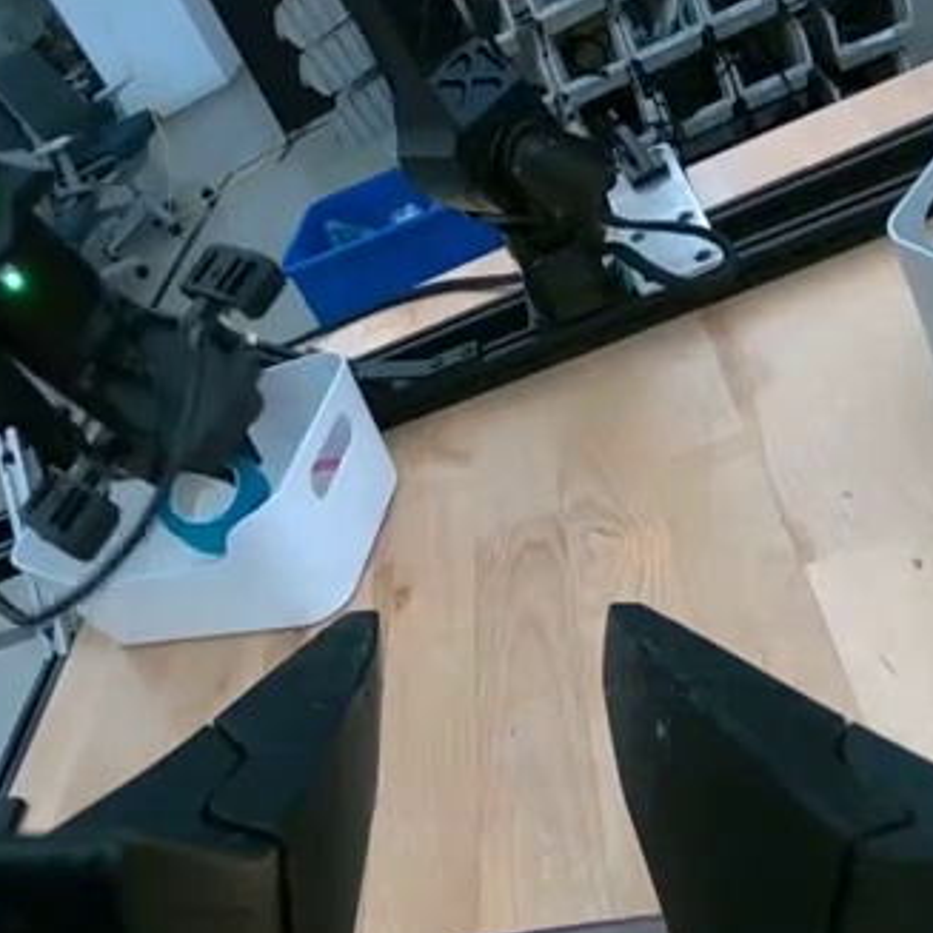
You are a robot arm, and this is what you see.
- Dragging the white plastic bin at pixel (184, 594) to the left in the image: away from the centre or toward the centre?
- away from the centre
- Which image half, right or left, should the arm drop a lid in so it is on the other side from the part of the white plastic bin at pixel (184, 594)?
- right
